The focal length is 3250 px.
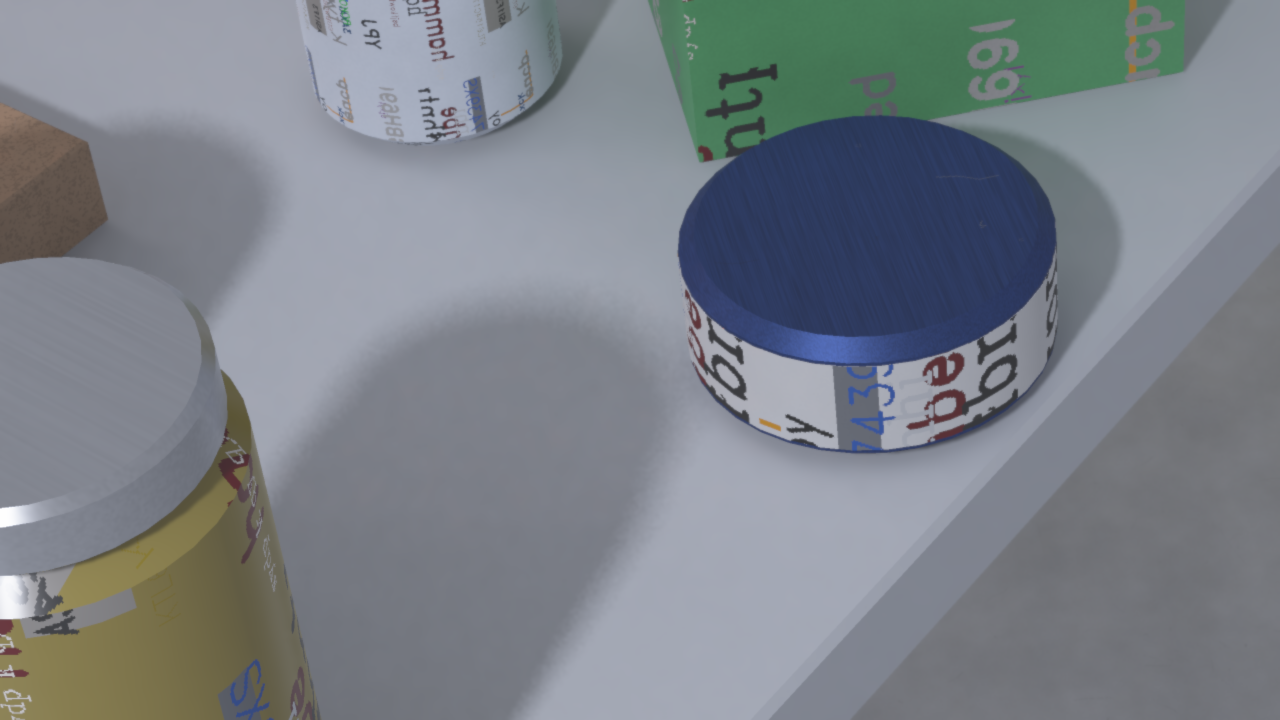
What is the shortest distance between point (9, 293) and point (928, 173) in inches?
10.02

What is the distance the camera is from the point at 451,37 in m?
0.791

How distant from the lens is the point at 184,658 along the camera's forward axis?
543mm

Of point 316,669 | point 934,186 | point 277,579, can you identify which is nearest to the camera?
point 277,579

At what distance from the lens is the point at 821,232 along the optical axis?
72.6 cm

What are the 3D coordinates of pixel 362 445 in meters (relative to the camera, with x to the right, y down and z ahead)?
(-0.063, 0.019, 0.740)

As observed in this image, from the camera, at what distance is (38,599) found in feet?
1.719

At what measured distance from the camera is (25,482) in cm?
51.8

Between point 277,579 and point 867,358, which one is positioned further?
point 867,358

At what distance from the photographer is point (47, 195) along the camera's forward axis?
30.97 inches

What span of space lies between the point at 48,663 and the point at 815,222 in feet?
0.829

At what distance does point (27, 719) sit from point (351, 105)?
0.299 meters

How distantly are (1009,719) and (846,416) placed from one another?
0.916 m

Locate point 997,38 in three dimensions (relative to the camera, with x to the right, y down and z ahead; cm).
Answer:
(8.7, -7.9, 79.4)

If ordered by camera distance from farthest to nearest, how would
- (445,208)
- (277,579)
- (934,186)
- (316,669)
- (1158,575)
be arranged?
(1158,575)
(445,208)
(934,186)
(316,669)
(277,579)

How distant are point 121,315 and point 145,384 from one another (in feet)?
0.062

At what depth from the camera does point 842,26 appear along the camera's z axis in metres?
0.783

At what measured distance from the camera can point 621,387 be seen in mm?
746

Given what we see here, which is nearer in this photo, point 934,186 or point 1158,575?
point 934,186

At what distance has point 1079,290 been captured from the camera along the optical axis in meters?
0.756

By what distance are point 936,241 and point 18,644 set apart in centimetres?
26.4

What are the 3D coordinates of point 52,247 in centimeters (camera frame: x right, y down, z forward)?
(-14.4, -2.8, 79.5)
